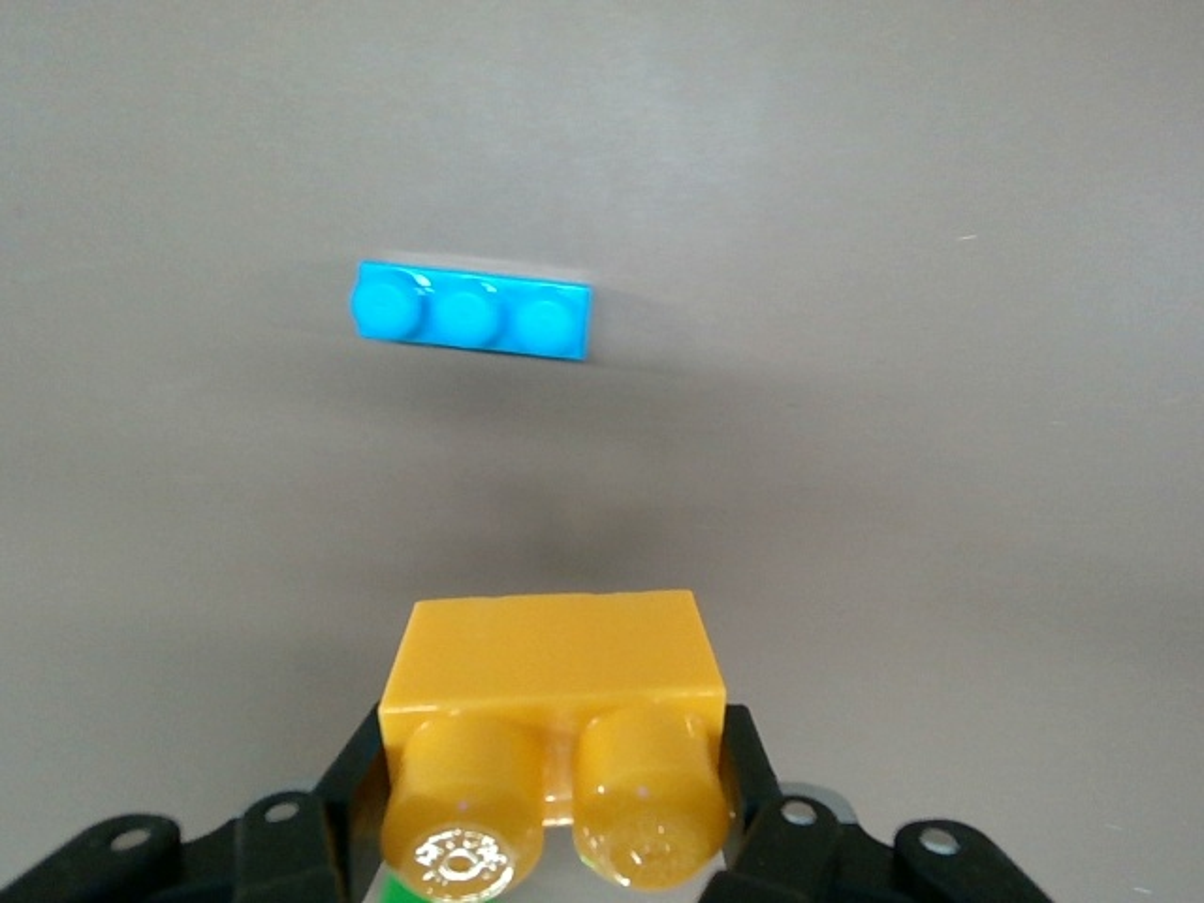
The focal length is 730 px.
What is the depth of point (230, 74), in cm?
30.6
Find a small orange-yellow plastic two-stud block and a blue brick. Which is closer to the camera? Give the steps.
Small orange-yellow plastic two-stud block: pixel (537, 710), depth ≈ 13.0 cm
Blue brick: pixel (416, 305), depth ≈ 28.8 cm
Depths: 13.0 < 28.8
Closer to the camera: small orange-yellow plastic two-stud block
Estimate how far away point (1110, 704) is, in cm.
40.9
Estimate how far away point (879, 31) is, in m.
0.310
